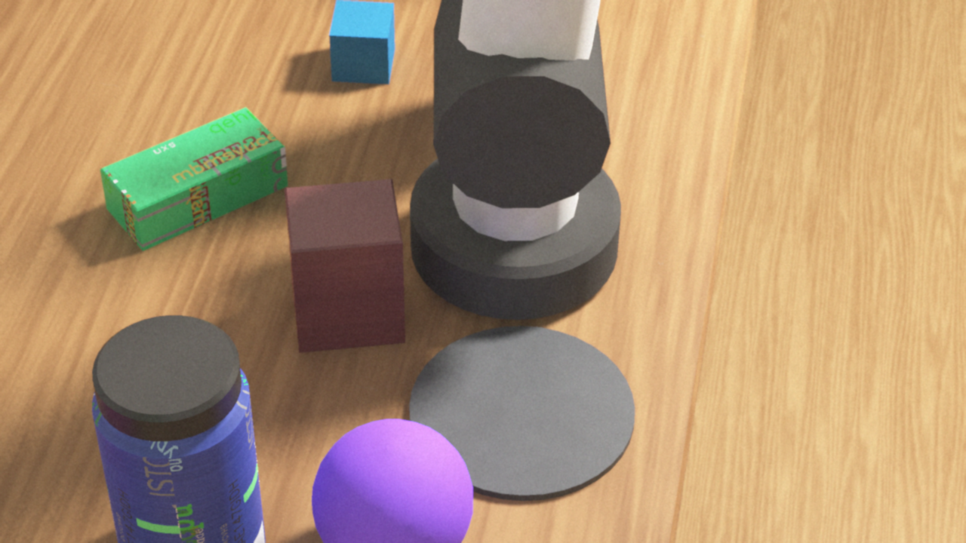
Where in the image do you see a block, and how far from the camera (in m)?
(346, 265), 0.860 m

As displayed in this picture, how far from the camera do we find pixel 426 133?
1.011 metres

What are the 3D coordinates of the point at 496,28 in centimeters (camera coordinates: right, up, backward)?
(0.6, 10.4, -82.1)

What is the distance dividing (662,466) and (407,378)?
0.410ft

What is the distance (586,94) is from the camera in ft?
2.710

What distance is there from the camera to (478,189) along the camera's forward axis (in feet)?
2.829

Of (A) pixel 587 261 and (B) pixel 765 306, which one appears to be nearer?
(A) pixel 587 261

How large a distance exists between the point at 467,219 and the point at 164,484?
0.769ft

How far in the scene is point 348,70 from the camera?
1.036 meters

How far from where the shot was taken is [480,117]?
833 millimetres

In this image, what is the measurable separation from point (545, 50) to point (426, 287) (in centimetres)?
15.7

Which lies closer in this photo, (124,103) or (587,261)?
(587,261)

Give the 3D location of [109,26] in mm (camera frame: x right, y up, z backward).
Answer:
(-209, 137, -1075)

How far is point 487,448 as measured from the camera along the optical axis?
0.851 meters

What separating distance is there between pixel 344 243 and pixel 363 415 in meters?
0.080

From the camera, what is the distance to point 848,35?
7.157 ft

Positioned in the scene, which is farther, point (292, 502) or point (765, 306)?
point (765, 306)

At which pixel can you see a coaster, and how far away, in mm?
(527,410), 867 mm

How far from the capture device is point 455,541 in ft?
2.555
